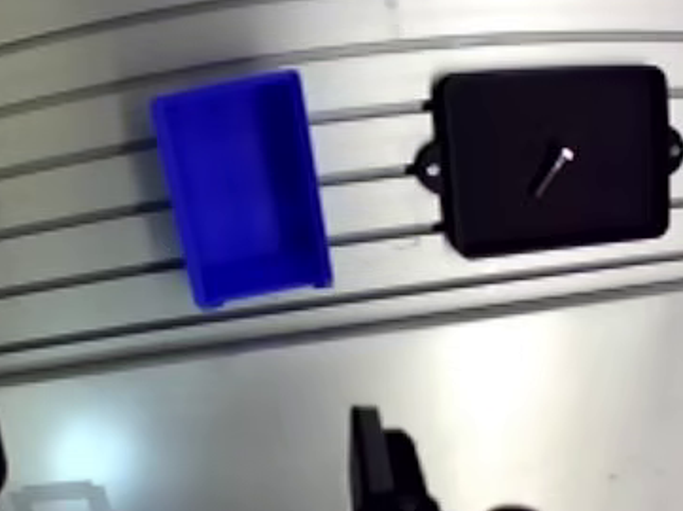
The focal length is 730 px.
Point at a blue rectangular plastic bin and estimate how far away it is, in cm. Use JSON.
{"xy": [231, 125], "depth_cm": 54.2}
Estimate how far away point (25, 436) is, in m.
0.623
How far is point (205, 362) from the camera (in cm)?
60.5
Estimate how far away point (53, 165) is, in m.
0.552
